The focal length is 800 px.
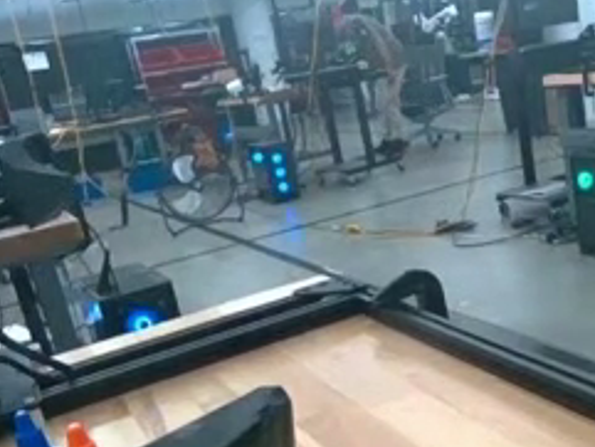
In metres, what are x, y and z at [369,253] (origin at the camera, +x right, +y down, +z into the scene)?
(0.332, 0.136, 3.707)

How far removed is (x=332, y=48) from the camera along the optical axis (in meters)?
4.984

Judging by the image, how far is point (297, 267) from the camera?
3.699 metres

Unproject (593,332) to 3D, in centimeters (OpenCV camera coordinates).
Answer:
(99.0, 35.9, 255.8)

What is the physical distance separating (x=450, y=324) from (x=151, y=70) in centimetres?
436.5

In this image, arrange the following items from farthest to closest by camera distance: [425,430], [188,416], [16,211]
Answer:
[188,416] > [16,211] > [425,430]

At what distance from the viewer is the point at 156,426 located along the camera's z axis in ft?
2.157

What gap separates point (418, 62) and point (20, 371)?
4443 mm

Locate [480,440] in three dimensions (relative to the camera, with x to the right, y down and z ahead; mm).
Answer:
(115, 138, 493)

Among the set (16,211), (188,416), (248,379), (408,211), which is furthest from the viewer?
(408,211)

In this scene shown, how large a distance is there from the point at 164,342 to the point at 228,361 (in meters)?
0.082

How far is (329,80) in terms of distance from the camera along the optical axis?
501.8cm

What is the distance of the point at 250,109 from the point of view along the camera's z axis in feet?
16.370

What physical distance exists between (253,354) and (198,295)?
2.757m

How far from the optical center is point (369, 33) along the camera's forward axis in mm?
4956

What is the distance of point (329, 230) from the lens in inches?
167.25

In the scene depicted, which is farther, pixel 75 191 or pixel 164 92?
pixel 164 92

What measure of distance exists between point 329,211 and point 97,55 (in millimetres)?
1482

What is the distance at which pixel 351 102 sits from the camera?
16.602 feet

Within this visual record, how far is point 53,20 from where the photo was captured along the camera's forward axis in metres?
4.702

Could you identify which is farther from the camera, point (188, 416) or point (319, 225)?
point (319, 225)

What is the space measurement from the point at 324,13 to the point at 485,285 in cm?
230.3

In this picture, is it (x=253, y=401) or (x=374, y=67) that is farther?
(x=374, y=67)
